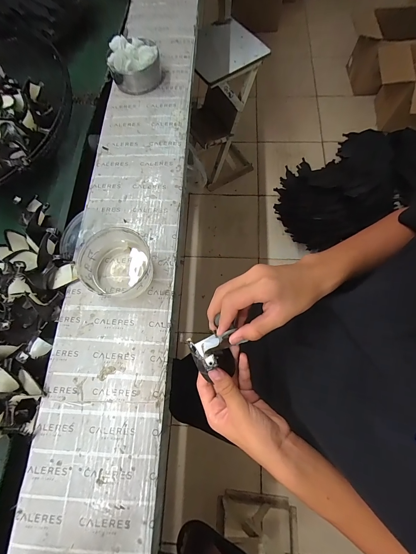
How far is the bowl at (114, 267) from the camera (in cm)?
45.4
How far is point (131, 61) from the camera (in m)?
0.574
